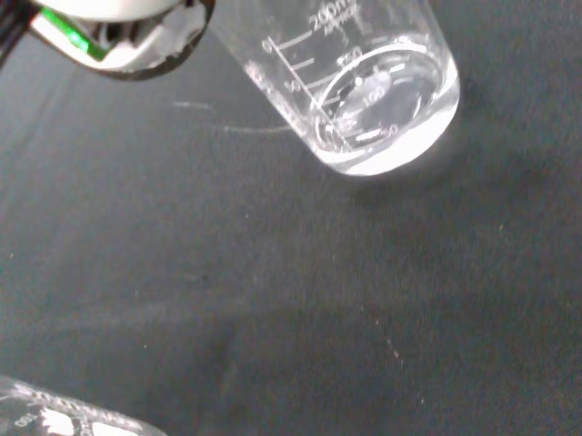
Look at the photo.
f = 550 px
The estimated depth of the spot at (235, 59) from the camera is 32 cm.
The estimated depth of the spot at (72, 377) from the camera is 25 cm.
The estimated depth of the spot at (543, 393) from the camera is 15 cm.
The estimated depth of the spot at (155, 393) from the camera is 22 cm.
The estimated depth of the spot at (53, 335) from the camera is 28 cm.
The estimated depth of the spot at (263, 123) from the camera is 28 cm.
